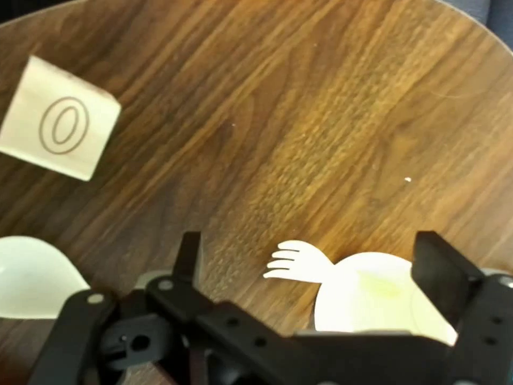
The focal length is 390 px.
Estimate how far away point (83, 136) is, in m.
0.14
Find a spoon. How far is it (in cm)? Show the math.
Position in the image: (17, 278)
Opposite edges: (19, 236), (19, 319)
Apparent span = 319 - 236 = 83 px
Physical span ~ 3.7 cm
Distance from the camera = focal length * physical span / apparent span = 390 * 3.7 / 83 = 17.4 cm
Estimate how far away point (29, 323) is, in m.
0.18
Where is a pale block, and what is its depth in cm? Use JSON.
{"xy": [58, 120], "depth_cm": 13.1}
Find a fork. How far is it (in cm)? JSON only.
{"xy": [311, 267], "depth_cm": 26.5}
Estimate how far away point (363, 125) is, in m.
0.24
